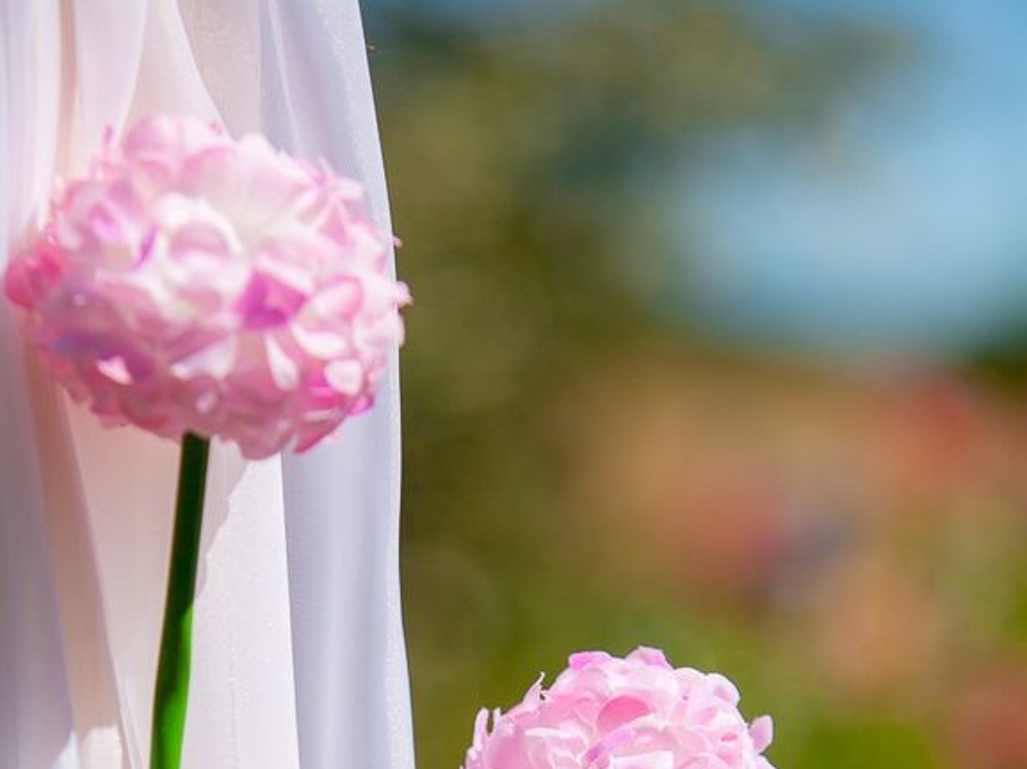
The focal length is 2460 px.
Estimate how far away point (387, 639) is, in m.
1.13
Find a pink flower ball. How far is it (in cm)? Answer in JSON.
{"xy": [212, 291], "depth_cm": 88.1}
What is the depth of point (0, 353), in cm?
96.9
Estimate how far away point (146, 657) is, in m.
1.04
